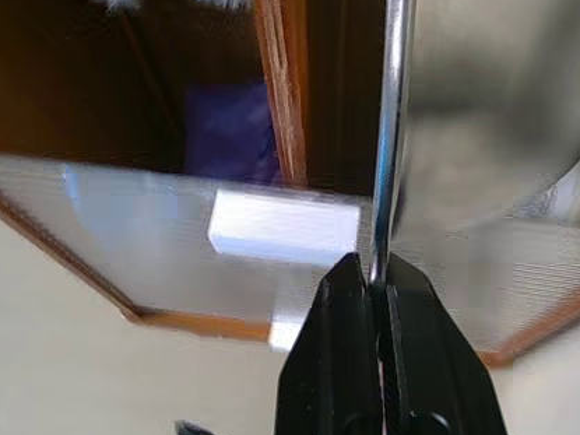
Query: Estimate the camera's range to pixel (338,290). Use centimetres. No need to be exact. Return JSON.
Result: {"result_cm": 9}
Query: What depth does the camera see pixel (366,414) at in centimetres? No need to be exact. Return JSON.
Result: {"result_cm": 7}
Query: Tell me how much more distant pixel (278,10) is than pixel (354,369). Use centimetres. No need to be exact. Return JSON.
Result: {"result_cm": 14}
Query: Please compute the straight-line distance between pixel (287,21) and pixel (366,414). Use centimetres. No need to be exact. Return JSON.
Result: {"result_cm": 18}
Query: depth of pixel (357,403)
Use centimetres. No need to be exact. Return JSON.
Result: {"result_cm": 7}
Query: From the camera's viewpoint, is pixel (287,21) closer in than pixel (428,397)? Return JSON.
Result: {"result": false}
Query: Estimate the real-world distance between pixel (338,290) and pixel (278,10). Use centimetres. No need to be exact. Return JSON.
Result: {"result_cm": 15}
